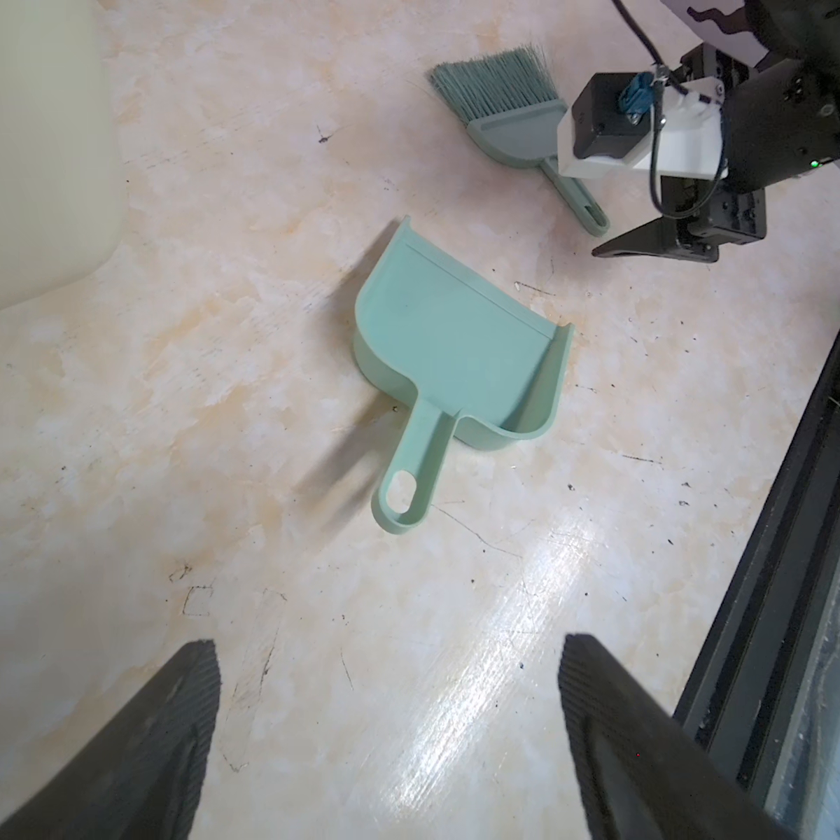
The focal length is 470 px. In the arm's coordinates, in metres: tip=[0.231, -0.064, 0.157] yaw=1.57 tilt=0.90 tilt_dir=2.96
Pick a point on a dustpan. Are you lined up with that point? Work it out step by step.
Dustpan: at (462, 348)
Spot straight below the gripper: (306, 646)
Offset right in the image ≈ 0.096 m
Offset up in the image ≈ 0.170 m
Image right, in the arm's axes = (cos(yaw), sin(yaw)) = (cos(1.57), sin(1.57)) = (0.001, 1.000)
Image up, in the arm's axes = (-sin(yaw), cos(yaw)) = (-1.000, 0.001)
Move = offset right × image right + offset up × image up = 0.096 × (0.001, 1.000) + 0.170 × (-1.000, 0.001) = (-0.170, 0.096) m
Goal = tip + move = (0.231, -0.064) + (-0.170, 0.096) = (0.061, 0.032) m
Distance to move = √((-0.170)² + 0.096²) = 0.195 m
Lined up (within 0.02 m)? 0.195 ≥ 0.02, so no
